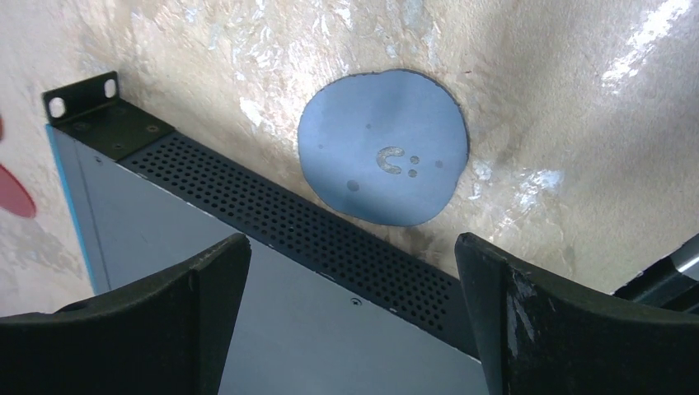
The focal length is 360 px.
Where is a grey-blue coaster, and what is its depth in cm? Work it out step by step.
Position in the image: (384, 140)
Edges: (298, 148), (467, 148)
Apparent span = 467 − 298 = 169 px
Real span ≈ 8.4 cm
Depth = focal length × real span / apparent span = 360 × 8.4 / 169 = 17.9 cm
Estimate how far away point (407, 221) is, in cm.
19.3
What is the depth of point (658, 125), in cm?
12.9
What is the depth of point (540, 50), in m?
0.13
